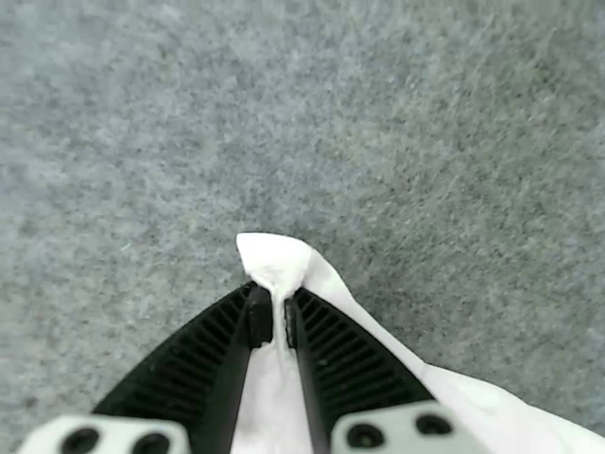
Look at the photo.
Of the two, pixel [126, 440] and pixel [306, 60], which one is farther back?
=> pixel [306, 60]
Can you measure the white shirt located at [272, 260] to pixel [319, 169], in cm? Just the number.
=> 2.8
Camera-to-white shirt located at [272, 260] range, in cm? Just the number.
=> 11.8
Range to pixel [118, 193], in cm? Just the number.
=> 11.0
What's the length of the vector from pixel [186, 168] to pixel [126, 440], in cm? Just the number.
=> 6.4
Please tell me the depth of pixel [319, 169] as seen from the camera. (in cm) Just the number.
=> 11.5
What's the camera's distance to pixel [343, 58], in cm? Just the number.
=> 10.9
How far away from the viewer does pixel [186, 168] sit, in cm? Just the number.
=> 11.0
